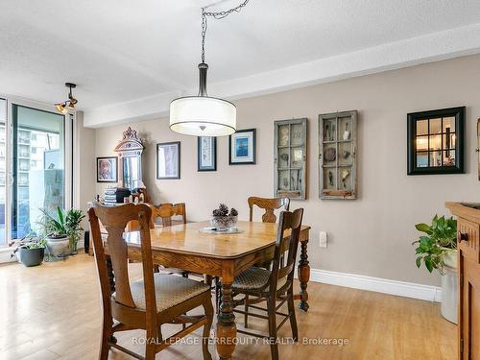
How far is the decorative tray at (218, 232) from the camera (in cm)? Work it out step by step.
Edge pixels: (200, 230), (243, 231)
Real size ≈ 32.5 cm
Size in the image = √((243 - 200)² + (231 - 230)²) = 43 px
Focal length ≈ 290 px
Depth = focal length × real size / size in the image = 290 × 32.5 / 43 = 219.2 cm
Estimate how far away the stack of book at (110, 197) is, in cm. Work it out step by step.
Edge pixels: (110, 187), (110, 205)
Real size ≈ 28.4 cm
Size in the image = 205 - 187 = 18 px
Depth = focal length × real size / size in the image = 290 × 28.4 / 18 = 457.6 cm
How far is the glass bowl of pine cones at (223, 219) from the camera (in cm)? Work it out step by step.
Edge pixels: (223, 203), (223, 231)
Real size ≈ 21.0 cm
Size in the image = 231 - 203 = 28 px
Depth = focal length × real size / size in the image = 290 × 21.0 / 28 = 217.5 cm
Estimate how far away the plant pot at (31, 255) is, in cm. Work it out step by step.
Edge pixels: (19, 256), (44, 256)
Real size ≈ 33.5 cm
Size in the image = 44 - 19 = 25 px
Depth = focal length × real size / size in the image = 290 × 33.5 / 25 = 388.6 cm
